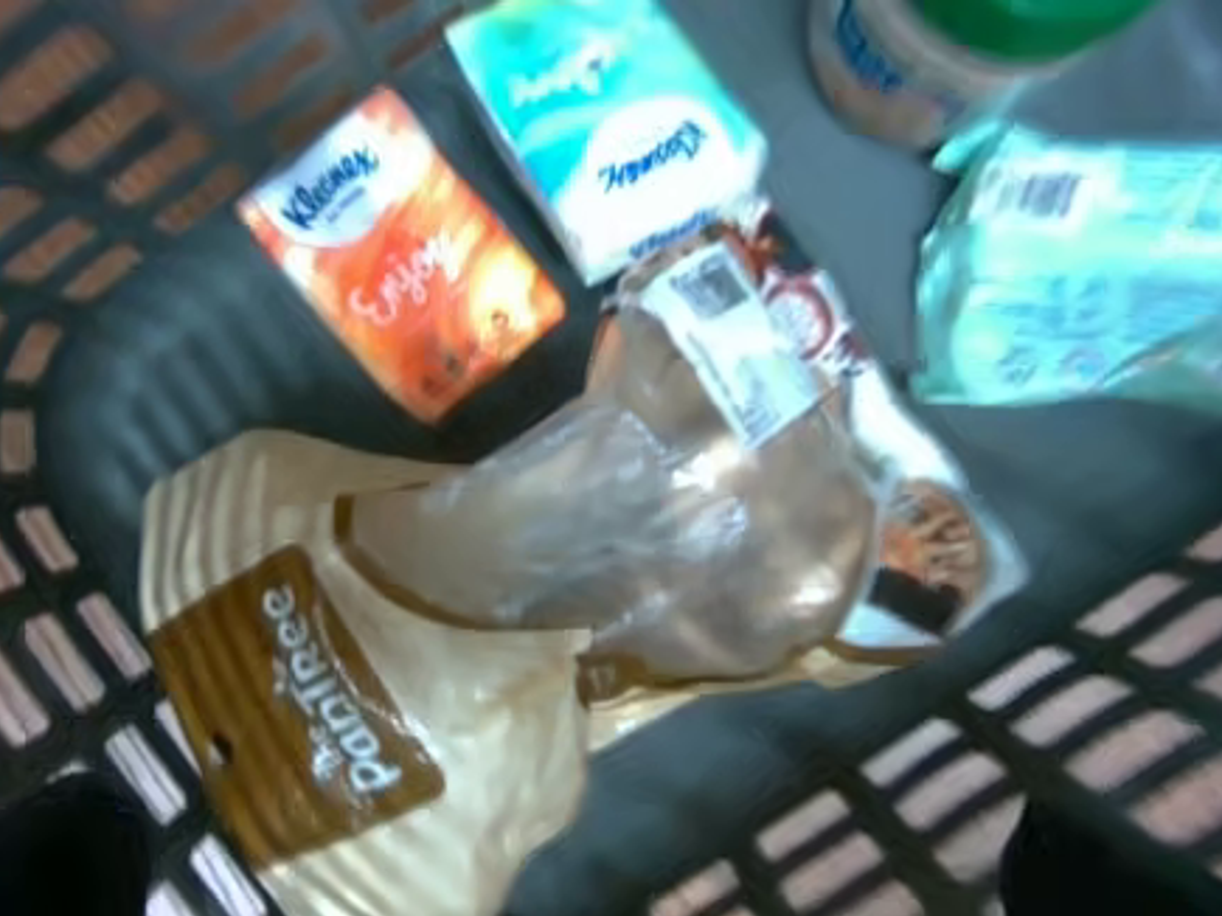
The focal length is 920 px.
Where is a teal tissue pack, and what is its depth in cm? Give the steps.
Location: (608, 127)
Edges: (512, 168), (693, 49)
Size in pixels = sqrt((693 - 512)^2 + (168 - 49)^2) = 217 px
Actual size: about 5.6 cm
Depth = focal length * actual size / size in pixels = 920 * 5.6 / 217 = 23.7 cm
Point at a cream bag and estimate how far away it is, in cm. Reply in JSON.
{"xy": [400, 746], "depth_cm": 21.2}
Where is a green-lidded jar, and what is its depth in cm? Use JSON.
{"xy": [973, 43], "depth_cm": 19.6}
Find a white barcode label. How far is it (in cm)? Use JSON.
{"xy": [734, 318], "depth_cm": 23.0}
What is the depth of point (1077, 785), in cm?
20.5
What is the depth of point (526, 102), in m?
0.230
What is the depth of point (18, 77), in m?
0.169
